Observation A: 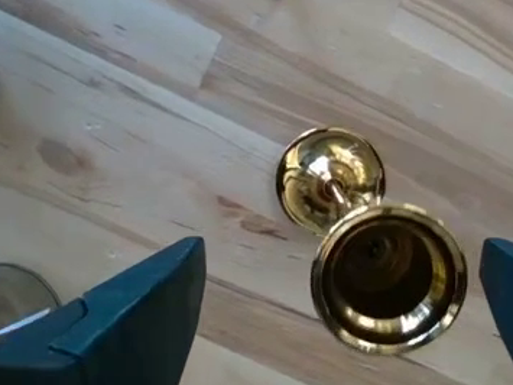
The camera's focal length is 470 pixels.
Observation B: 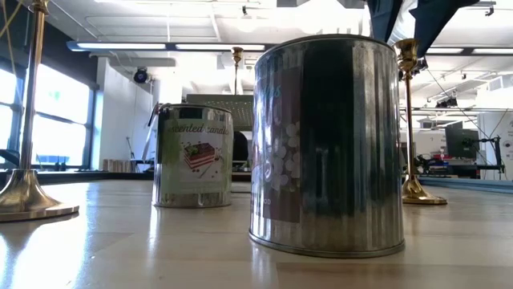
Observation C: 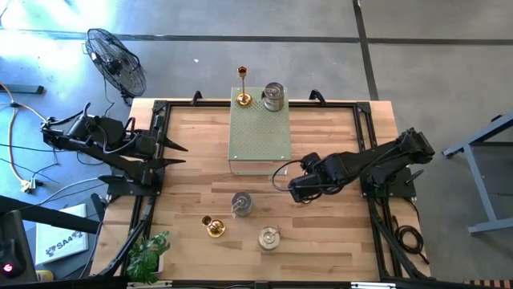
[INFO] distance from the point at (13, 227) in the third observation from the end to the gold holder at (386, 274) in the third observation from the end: 27.4 cm
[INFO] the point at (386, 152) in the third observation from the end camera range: 28.1 cm
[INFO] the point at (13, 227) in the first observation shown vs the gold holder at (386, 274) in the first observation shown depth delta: 20.7 cm
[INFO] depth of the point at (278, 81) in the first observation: 28.2 cm
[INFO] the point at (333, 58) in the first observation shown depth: 27.7 cm
